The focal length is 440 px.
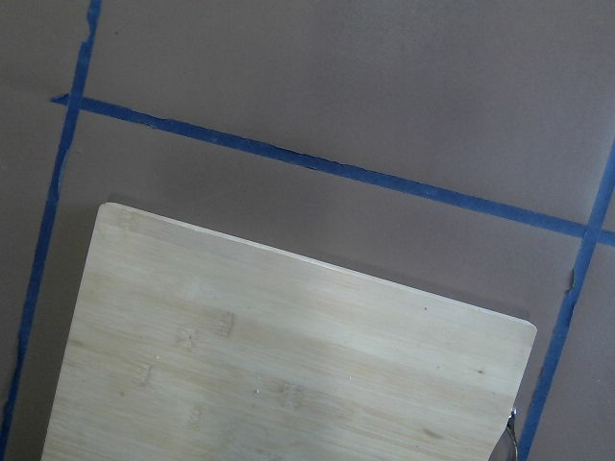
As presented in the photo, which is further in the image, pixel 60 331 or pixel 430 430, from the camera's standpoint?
pixel 60 331

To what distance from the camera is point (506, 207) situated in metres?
0.333

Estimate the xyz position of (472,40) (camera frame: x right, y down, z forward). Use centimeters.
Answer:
(12.1, -13.9, 32.9)

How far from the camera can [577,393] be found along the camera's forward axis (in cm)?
33.9

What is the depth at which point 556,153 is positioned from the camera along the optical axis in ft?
1.082

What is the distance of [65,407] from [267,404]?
160mm

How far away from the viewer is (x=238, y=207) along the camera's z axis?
13.54 inches

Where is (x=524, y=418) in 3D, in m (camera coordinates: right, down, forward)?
(0.166, 0.146, 0.342)

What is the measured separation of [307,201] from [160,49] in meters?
0.162

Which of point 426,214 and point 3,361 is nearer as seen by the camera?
point 426,214

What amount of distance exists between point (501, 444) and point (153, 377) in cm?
27.3

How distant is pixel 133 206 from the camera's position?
348 millimetres

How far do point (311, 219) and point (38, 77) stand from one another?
0.790 ft

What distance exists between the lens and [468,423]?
0.331 m

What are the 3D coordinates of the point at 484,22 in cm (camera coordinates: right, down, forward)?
(13.0, -15.3, 32.7)

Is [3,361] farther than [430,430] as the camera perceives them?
Yes

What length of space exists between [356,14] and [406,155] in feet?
0.366

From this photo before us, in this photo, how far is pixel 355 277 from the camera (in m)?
0.331

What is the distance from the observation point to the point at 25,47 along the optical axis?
1.134 ft

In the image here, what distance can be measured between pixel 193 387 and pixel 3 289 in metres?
0.175

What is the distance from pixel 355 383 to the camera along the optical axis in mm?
333
